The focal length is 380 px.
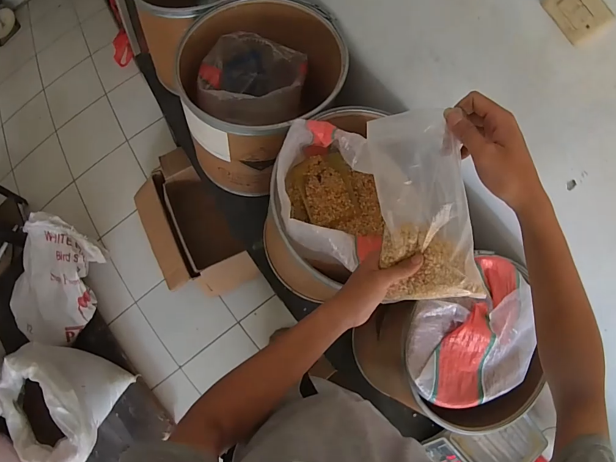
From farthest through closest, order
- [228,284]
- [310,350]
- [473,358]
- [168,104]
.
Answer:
1. [228,284]
2. [168,104]
3. [473,358]
4. [310,350]

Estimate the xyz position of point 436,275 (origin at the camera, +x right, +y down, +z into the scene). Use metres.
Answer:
(0.154, 0.054, 0.434)

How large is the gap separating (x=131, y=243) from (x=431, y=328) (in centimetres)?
114.2

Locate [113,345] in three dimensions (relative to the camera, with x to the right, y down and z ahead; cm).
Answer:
(-73.7, 40.5, 121.2)

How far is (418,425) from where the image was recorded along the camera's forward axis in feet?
3.243

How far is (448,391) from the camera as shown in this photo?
616 millimetres

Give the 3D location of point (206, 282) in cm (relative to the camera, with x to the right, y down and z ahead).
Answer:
(-37.1, 18.1, 132.0)

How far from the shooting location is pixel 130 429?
3.712ft

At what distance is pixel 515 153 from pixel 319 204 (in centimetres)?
54.9

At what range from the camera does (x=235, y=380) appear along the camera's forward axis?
0.412 metres

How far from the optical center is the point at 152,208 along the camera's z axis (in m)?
1.281

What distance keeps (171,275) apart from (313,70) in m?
0.841

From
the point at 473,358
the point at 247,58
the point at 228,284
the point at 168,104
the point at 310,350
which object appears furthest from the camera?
the point at 228,284

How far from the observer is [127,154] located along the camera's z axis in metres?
1.461

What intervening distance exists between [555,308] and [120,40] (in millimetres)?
1828

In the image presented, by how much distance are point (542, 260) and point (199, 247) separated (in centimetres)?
107.9

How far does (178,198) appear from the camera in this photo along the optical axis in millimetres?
1248

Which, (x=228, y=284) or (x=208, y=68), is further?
(x=228, y=284)

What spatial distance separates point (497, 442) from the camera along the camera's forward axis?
0.932m

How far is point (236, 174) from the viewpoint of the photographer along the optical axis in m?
0.899

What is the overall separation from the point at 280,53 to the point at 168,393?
1236mm

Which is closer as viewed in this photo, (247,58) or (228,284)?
(247,58)

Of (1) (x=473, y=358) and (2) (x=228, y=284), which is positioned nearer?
(1) (x=473, y=358)
